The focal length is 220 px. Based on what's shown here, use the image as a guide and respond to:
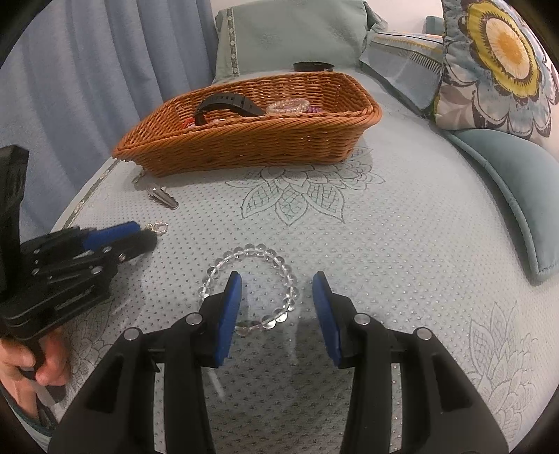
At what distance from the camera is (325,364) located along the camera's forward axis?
3.71 inches

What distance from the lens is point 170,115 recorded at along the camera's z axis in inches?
10.94

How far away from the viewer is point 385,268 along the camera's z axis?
12.6 cm

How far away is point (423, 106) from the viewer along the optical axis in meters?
0.312

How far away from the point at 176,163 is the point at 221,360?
0.675 ft

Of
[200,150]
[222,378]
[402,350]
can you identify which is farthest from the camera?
[200,150]

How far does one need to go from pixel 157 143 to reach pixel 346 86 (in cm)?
22.8

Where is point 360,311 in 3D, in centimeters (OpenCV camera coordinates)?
(4.7, 4.9, 11.0)

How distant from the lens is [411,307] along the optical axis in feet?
0.349

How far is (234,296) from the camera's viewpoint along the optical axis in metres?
0.102

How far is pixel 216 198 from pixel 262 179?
0.046 metres

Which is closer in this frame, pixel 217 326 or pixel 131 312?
pixel 217 326

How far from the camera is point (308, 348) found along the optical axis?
0.331 ft

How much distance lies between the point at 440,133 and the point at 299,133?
30.5 centimetres

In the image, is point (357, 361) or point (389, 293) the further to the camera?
point (389, 293)

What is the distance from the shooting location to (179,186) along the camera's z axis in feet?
0.704

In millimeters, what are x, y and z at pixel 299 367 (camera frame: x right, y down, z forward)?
(11, 74, 95)
